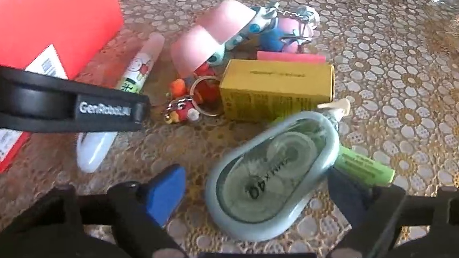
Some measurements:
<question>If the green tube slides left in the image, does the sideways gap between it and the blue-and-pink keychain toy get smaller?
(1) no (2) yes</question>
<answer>(2) yes</answer>
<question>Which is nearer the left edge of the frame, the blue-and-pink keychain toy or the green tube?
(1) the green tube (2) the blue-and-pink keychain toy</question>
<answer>(2) the blue-and-pink keychain toy</answer>
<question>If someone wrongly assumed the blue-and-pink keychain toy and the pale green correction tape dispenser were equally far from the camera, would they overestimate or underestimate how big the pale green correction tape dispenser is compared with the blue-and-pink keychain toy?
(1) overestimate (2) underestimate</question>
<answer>(1) overestimate</answer>
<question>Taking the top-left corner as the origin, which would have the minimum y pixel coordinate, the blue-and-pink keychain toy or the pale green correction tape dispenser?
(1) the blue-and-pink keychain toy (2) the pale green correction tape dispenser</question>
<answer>(1) the blue-and-pink keychain toy</answer>
